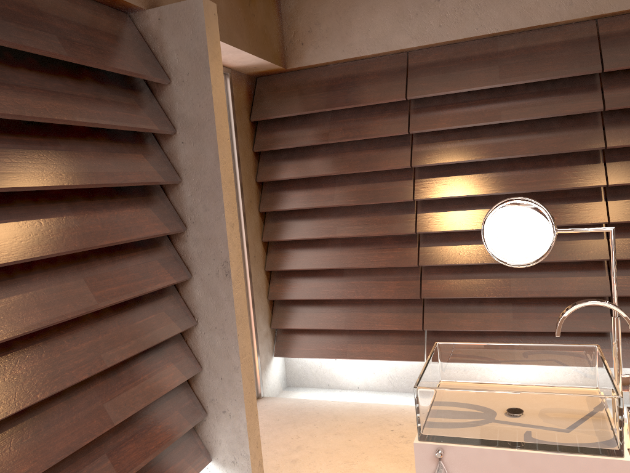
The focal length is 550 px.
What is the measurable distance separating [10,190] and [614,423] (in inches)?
59.2

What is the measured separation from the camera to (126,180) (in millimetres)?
1832

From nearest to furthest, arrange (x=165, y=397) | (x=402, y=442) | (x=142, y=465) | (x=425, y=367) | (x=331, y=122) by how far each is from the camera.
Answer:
(x=425, y=367), (x=142, y=465), (x=165, y=397), (x=402, y=442), (x=331, y=122)

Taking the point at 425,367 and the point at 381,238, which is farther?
the point at 381,238

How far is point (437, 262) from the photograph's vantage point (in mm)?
3104

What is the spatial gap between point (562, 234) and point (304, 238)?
145 centimetres

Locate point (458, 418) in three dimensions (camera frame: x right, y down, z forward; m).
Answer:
(0.31, 0.39, 1.18)

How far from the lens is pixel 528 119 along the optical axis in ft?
9.37

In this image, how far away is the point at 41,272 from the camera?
5.18 ft

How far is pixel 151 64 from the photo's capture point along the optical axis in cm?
203

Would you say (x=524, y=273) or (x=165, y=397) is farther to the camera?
(x=524, y=273)

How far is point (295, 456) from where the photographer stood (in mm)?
2604

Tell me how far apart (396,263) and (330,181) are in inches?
25.6

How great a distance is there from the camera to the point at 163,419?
2.02 metres

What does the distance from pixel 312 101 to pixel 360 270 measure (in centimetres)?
106

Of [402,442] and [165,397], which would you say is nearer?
[165,397]

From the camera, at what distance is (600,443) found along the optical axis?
1084 mm

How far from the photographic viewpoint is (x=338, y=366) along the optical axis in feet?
11.7

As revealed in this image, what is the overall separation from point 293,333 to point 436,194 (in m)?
1.29

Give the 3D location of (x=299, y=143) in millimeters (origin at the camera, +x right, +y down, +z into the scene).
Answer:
(-91, -561, 3305)

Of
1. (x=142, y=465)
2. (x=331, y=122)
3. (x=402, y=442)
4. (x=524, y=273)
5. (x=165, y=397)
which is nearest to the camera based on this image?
(x=142, y=465)

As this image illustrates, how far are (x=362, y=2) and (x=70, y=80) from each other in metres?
1.97

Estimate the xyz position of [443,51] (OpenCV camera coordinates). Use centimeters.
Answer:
(73, -105, 309)
